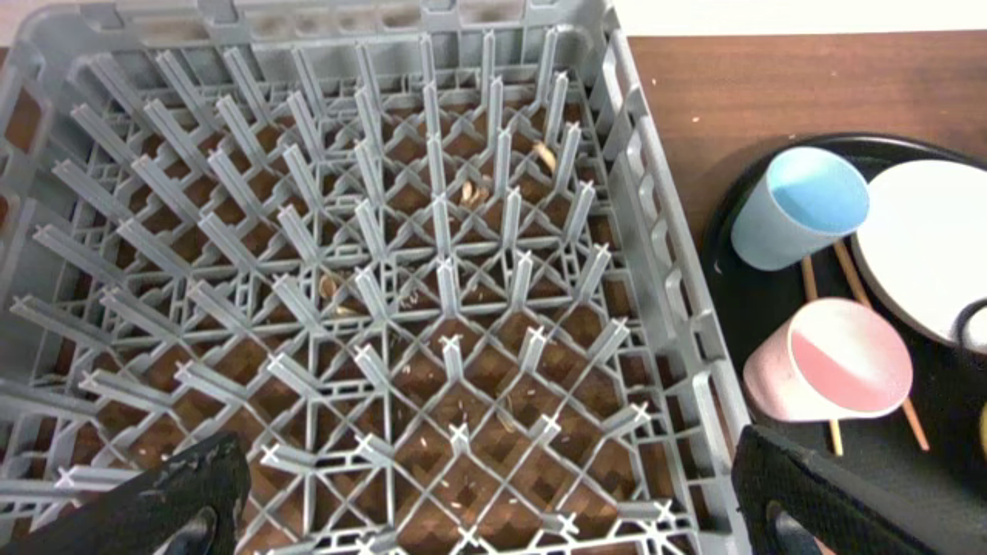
To separate the light blue cup at (x=807, y=207) from the gripper, is it good advice to move the light blue cup at (x=807, y=207) toward the camera image's left?
[A] no
[B] yes
A
Sorting by position in the frame with the lowest in the image listed first, which of the pale pink cup at (x=827, y=372) or the light blue cup at (x=807, y=207) comes first?
[A] the light blue cup
[B] the pale pink cup
B
Does the left half of the photo contain more or less of the light blue cup at (x=807, y=207) than the right half?
[A] more
[B] less
B
Were the photo reflected across its vertical midline, where would the pale pink cup at (x=827, y=372) end up, left or right?
[A] left
[B] right
A
